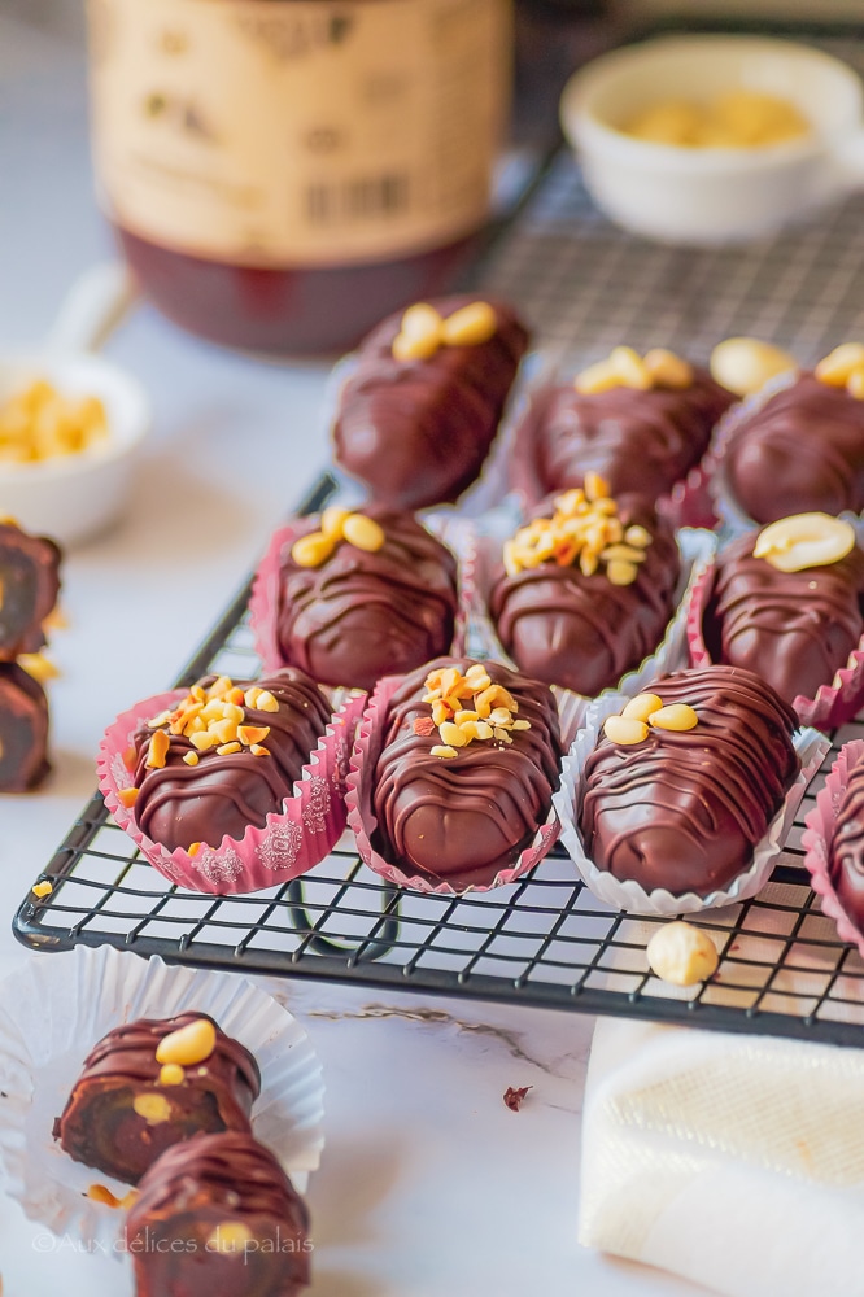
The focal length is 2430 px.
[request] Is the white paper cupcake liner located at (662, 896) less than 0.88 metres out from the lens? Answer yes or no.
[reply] Yes
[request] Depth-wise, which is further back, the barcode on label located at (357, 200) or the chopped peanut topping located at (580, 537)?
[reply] The barcode on label
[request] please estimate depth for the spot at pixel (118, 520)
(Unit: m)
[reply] About 0.583 metres
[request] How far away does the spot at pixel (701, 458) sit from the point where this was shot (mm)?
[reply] About 534 millimetres
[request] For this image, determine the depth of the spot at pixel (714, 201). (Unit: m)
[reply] About 0.586 metres
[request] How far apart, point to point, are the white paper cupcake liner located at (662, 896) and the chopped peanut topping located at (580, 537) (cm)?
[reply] About 9.2 centimetres
